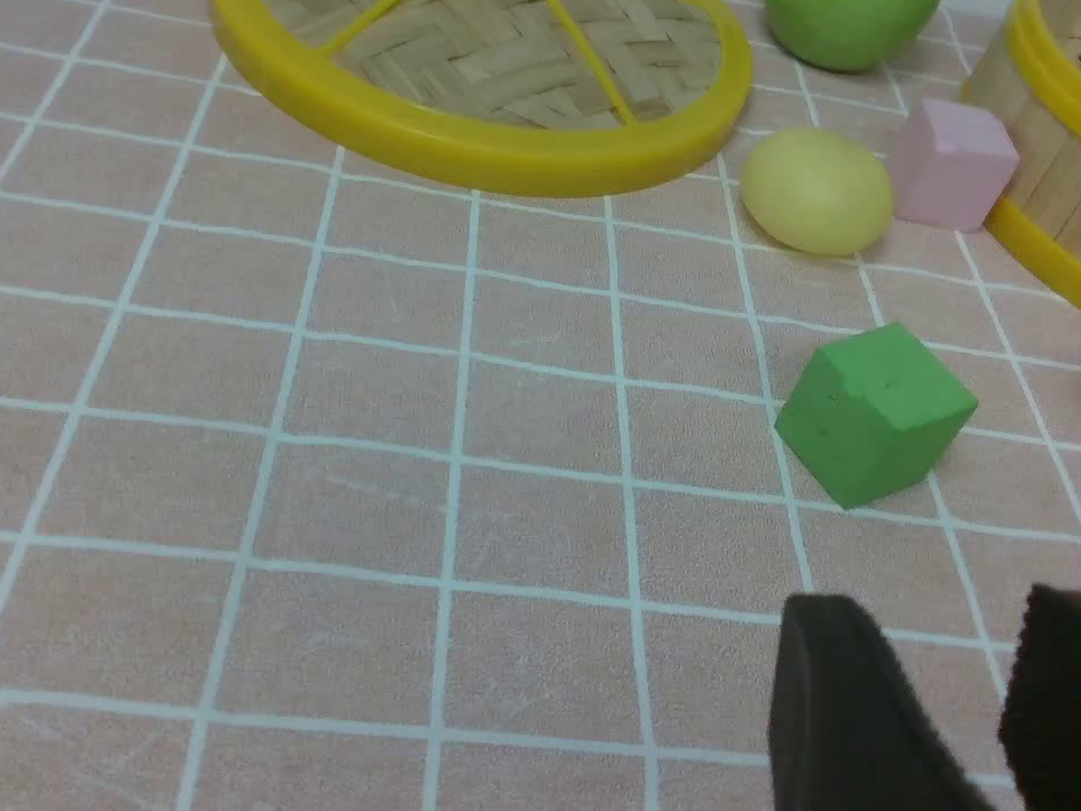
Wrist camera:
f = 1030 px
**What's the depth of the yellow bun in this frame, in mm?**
About 348 millimetres

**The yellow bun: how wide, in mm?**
About 54 millimetres

